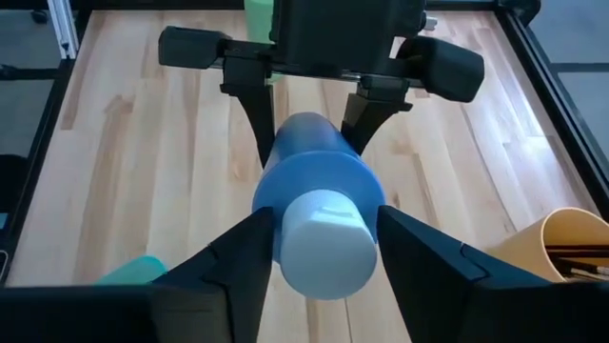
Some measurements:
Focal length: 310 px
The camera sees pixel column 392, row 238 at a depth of 93 mm.
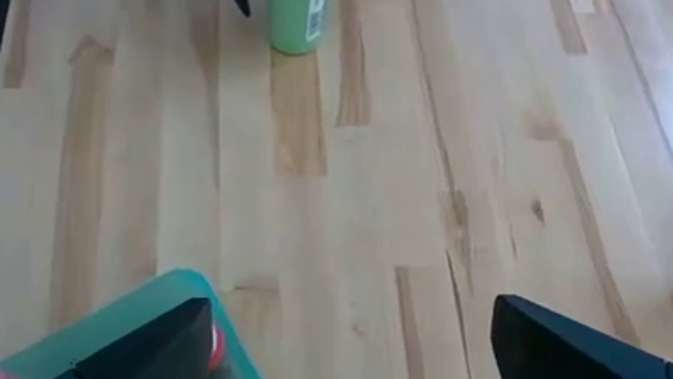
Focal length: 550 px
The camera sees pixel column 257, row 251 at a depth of 414 mm.
